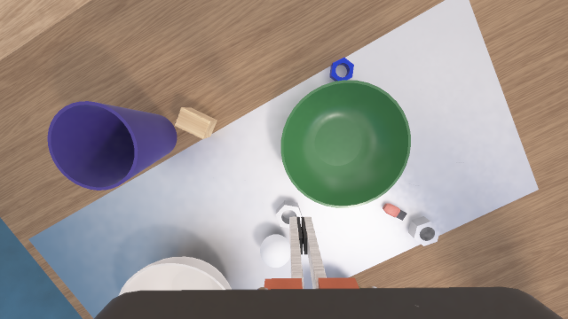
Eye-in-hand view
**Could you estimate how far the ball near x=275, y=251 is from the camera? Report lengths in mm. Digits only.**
309

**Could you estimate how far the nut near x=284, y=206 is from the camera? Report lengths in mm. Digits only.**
322

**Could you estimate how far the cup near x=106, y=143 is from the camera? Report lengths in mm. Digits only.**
276

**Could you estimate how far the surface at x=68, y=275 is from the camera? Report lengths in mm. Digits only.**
367

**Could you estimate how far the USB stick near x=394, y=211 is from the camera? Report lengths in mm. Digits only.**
329

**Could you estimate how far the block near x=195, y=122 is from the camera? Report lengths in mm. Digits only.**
287

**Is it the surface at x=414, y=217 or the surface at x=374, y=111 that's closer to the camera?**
surface at x=374, y=111

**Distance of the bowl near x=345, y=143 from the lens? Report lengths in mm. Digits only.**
317

